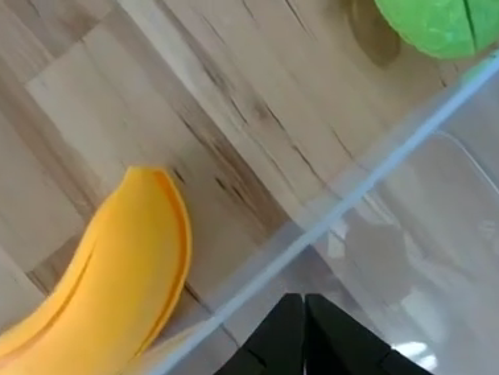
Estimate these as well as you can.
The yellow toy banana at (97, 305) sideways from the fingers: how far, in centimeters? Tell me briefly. 6.4 centimetres to the left or so.
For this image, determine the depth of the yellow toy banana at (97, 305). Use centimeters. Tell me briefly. It's 13.1 centimetres away.
